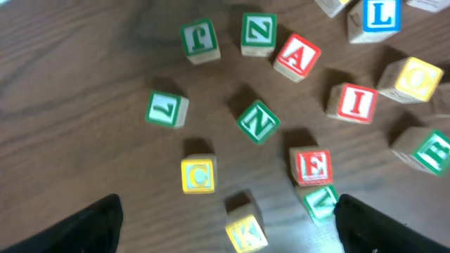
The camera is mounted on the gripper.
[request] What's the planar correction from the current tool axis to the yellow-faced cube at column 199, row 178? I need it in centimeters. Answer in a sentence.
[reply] The alignment correction needed for the yellow-faced cube at column 199, row 178 in gripper coordinates is 2.5 cm to the left and 6.3 cm down.
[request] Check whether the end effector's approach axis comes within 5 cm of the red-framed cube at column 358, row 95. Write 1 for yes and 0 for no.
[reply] 0
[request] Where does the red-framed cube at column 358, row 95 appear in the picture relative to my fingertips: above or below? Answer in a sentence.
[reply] In the picture, the red-framed cube at column 358, row 95 is above the fingertips.
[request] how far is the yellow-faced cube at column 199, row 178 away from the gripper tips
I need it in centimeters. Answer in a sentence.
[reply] The Euclidean distance from the gripper fingertips to the yellow-faced cube at column 199, row 178 is 11.9 cm.
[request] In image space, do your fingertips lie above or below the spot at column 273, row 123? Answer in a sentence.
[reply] In the image, the fingertips are below the spot at column 273, row 123.
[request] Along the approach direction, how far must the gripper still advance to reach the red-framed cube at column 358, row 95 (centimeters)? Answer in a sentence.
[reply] Depth-wise, along the approach, the red-framed cube at column 358, row 95 lies in front of the fingers by 11.8 cm.
